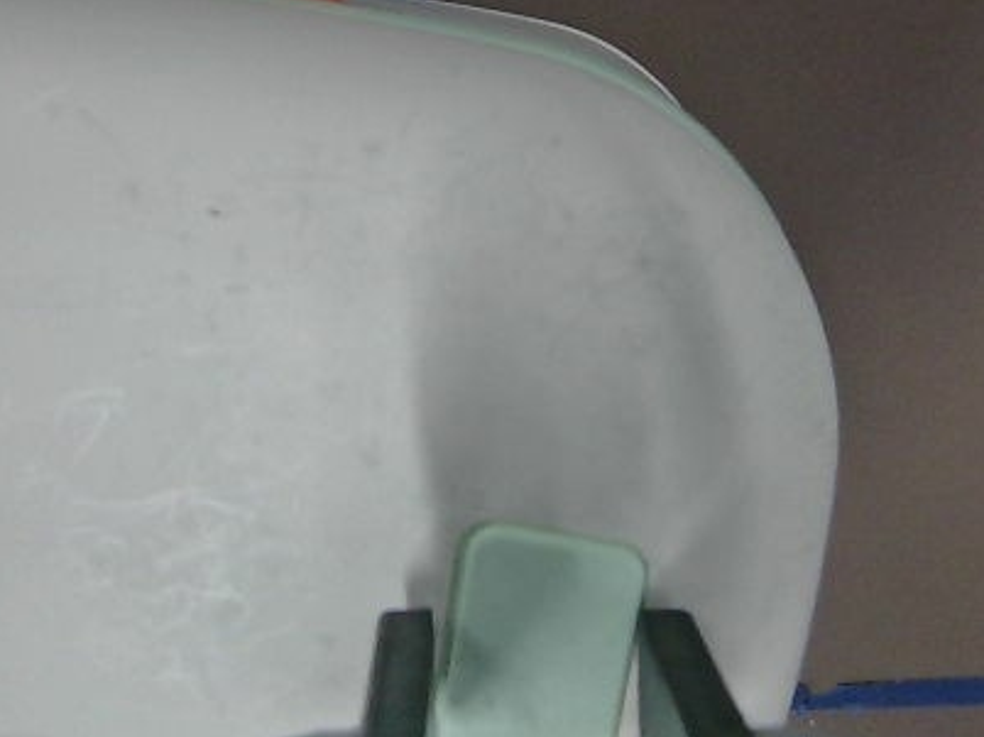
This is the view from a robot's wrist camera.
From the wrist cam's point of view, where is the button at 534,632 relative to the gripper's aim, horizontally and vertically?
Needs 0.0 in left and 0.3 in up to point at the button at 534,632.
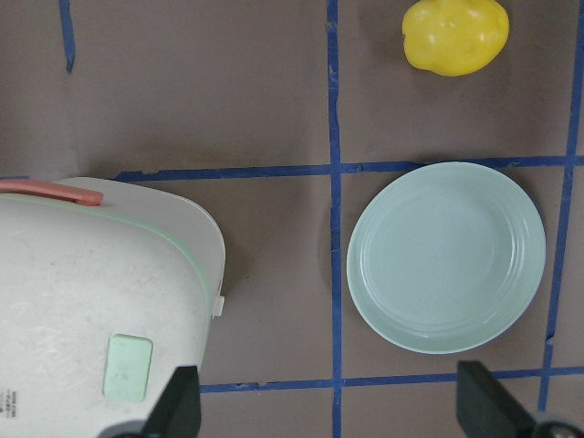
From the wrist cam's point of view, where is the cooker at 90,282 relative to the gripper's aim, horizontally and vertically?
Needs 5.2 in left and 0.5 in up to point at the cooker at 90,282.
